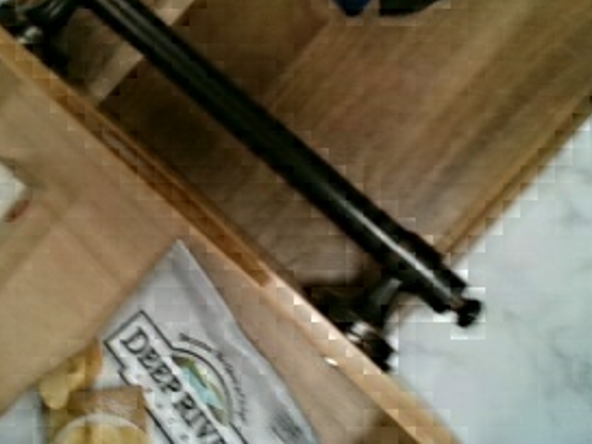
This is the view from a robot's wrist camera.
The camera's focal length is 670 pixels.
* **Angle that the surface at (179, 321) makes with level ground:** 16°
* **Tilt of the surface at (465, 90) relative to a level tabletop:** 2°
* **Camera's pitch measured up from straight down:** 2°
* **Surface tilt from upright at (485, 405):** 90°
